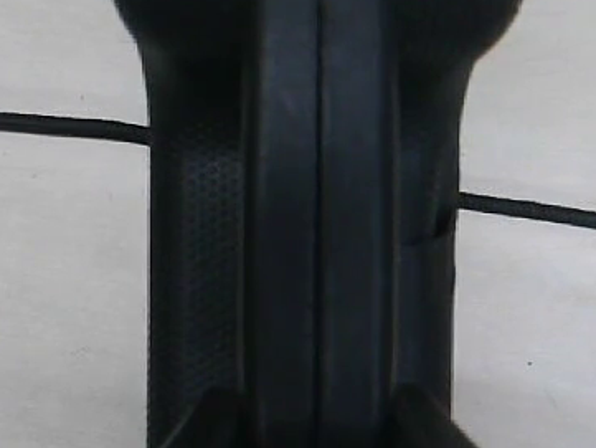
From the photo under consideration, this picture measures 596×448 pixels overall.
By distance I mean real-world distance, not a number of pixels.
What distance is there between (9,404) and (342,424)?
9.90 inches

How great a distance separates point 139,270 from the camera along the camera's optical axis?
321 millimetres

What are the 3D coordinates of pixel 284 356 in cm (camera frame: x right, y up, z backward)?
(-0.2, -1.7, -10.5)

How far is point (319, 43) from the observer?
0.109m

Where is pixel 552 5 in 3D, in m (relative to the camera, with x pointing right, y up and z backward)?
(0.097, 0.083, -0.320)

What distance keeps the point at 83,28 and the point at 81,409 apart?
0.150 meters

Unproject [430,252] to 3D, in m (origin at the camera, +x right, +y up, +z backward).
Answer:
(0.023, -0.005, -0.143)

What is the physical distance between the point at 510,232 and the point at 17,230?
19.4cm

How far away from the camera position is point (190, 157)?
0.135 m

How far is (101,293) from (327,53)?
0.233 meters

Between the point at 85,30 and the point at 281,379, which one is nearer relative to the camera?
the point at 281,379

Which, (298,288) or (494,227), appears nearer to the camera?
(298,288)

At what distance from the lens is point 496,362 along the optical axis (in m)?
0.318

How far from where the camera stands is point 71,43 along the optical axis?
1.058 ft

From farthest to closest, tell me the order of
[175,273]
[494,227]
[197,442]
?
[494,227] → [175,273] → [197,442]

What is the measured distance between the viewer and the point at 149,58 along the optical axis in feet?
0.419

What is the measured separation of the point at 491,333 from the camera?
31.9 cm

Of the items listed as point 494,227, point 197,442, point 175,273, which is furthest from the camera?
point 494,227

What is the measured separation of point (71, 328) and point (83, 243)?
0.034m

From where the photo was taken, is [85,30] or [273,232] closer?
[273,232]

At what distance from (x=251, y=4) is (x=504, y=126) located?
22.6cm

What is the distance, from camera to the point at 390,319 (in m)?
0.108

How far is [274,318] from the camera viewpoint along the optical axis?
0.106 m
